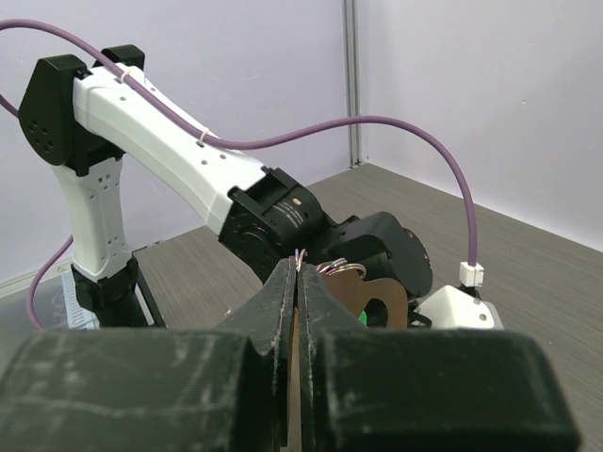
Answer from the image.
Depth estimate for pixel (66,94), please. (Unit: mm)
Close to 313 millimetres.

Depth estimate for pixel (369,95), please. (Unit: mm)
Close to 1042 millimetres.

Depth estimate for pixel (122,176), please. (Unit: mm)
Close to 821 millimetres.

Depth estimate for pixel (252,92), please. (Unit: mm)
Close to 913 millimetres.

